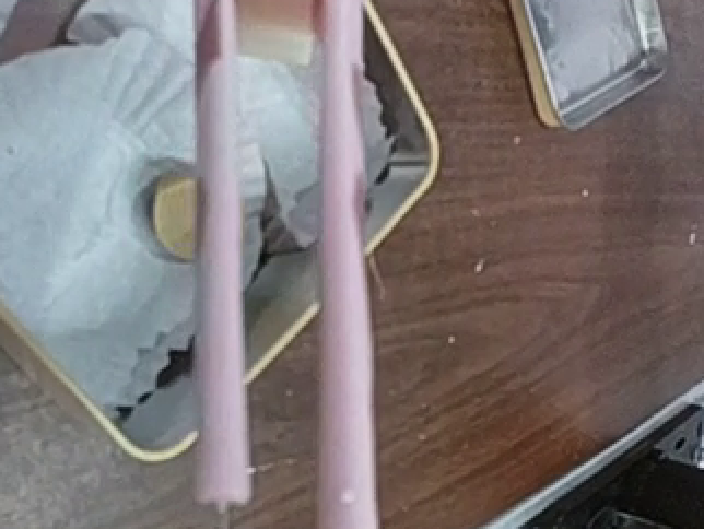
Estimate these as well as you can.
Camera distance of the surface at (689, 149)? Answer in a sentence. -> In camera coordinates, the surface at (689, 149) has a depth of 43 cm.
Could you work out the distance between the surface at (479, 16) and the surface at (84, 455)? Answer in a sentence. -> The segment joining the surface at (479, 16) and the surface at (84, 455) has a length of 22 cm.
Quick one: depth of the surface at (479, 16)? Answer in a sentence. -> The surface at (479, 16) has a depth from the camera of 28 cm.
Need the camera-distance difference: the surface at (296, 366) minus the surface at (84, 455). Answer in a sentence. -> The surface at (296, 366) is farther from the camera than the surface at (84, 455) by 5 cm.
